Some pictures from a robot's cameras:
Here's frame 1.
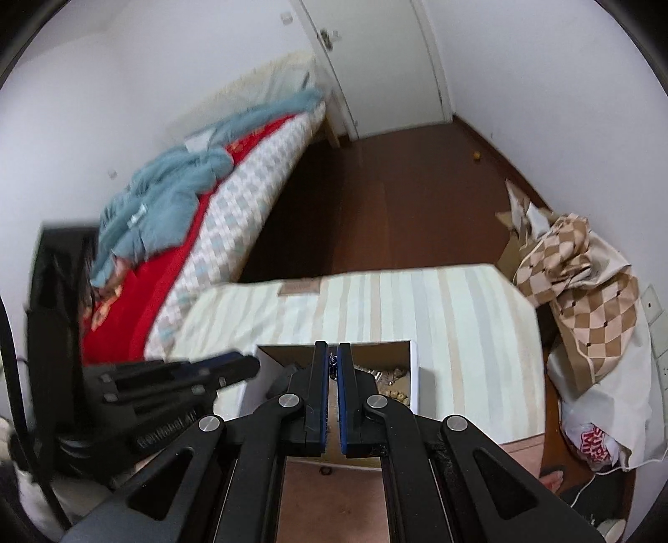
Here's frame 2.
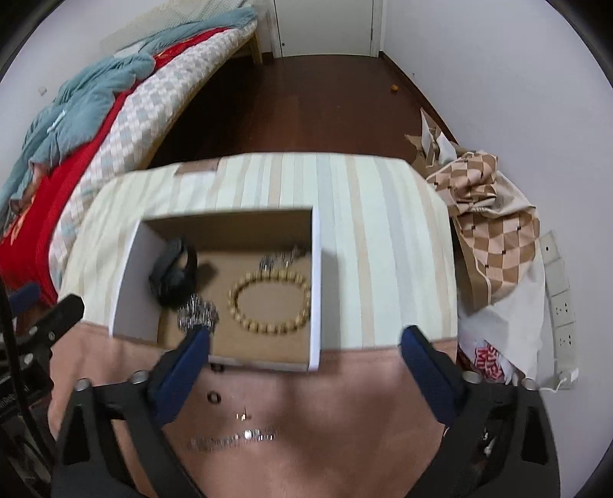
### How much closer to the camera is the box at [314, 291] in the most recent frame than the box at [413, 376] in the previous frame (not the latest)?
49 millimeters

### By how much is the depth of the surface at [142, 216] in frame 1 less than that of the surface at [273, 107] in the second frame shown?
421 millimeters

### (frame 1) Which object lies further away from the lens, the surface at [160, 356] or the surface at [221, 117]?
the surface at [221, 117]

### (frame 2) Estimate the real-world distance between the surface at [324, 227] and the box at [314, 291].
116 millimeters

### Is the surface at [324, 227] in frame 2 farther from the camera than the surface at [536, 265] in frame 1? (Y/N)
N

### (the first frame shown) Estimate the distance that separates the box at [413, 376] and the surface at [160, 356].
467 millimeters

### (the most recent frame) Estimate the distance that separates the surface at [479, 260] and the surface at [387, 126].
858 millimeters

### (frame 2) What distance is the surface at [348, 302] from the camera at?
220 millimeters

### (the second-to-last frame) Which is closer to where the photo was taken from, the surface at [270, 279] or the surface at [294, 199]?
the surface at [270, 279]

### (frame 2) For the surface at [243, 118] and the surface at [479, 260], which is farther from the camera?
the surface at [243, 118]

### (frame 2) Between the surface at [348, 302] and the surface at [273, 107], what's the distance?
1278 millimeters

